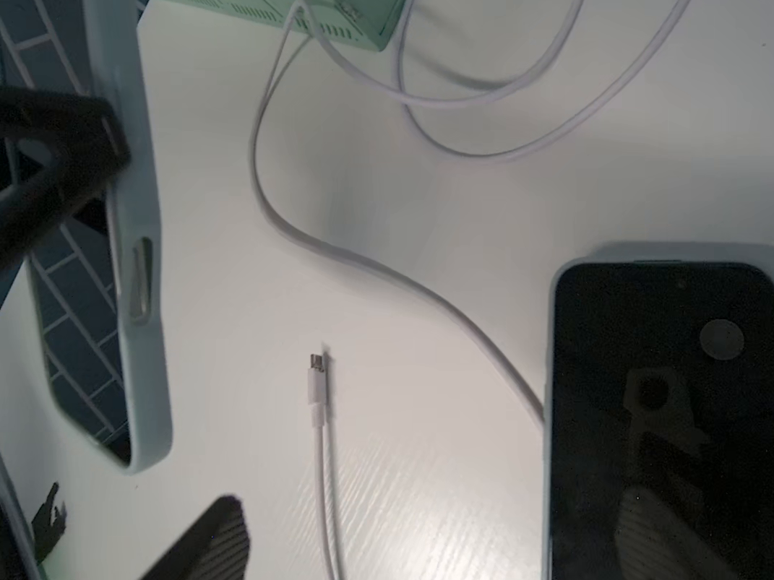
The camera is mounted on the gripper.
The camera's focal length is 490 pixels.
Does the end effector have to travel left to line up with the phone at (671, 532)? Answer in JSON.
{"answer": false}
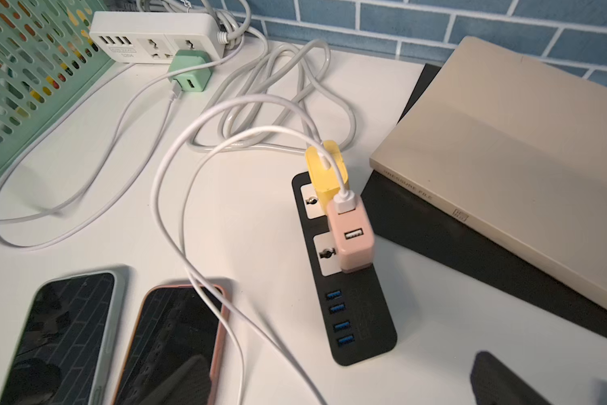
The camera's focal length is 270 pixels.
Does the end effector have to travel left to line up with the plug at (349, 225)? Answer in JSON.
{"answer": false}
